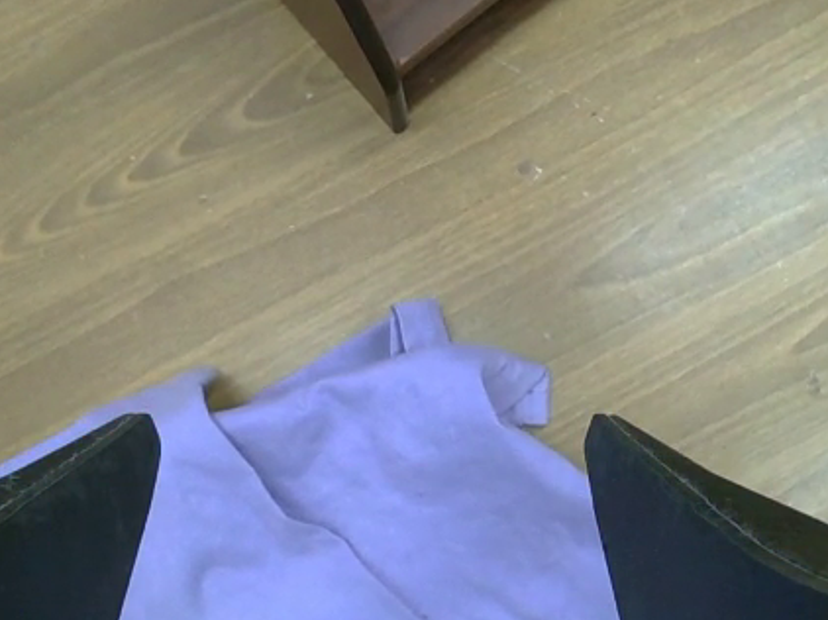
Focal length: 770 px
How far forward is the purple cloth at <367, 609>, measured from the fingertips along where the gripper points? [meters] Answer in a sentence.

Counting only the direction the gripper points, the purple cloth at <367, 609> is ahead of the jaw tips by 0.034 meters.

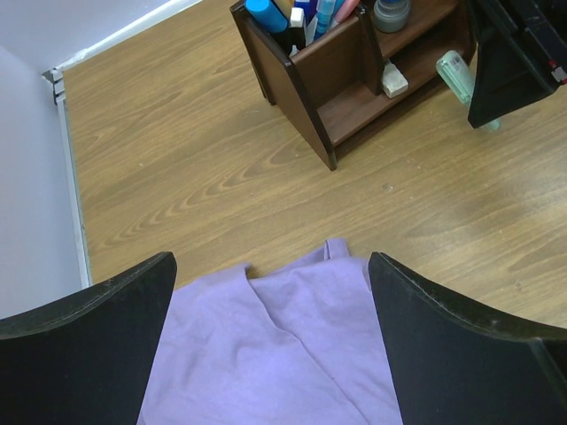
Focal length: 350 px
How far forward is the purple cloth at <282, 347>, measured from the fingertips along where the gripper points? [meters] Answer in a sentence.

Counting only the direction the gripper points, the purple cloth at <282, 347> is ahead of the jaw tips by 0.034 meters.

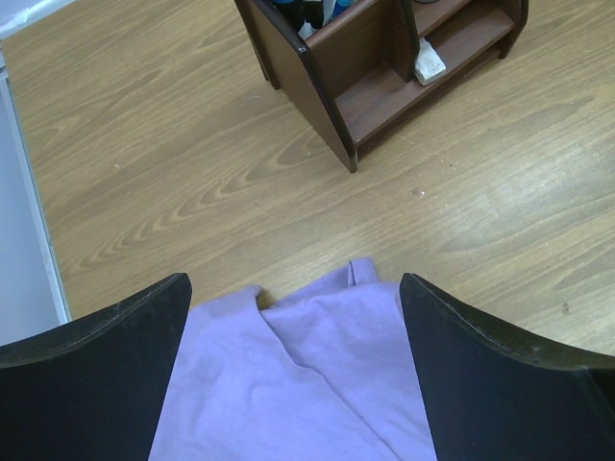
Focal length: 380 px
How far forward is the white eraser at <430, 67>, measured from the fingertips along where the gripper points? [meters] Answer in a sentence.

Counting only the direction the gripper points, the white eraser at <430, 67> is ahead of the jaw tips by 0.216 meters.

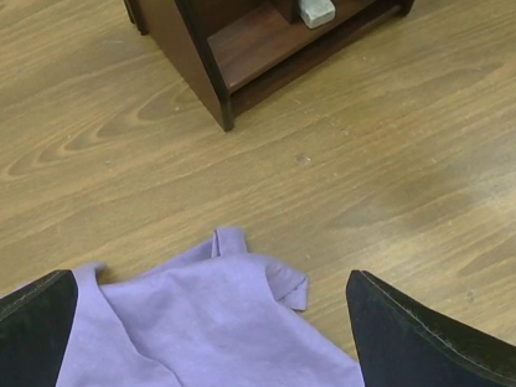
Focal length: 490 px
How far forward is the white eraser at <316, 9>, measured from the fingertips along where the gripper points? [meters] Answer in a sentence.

Counting only the direction the gripper points, the white eraser at <316, 9> is ahead of the jaw tips by 0.250 meters.

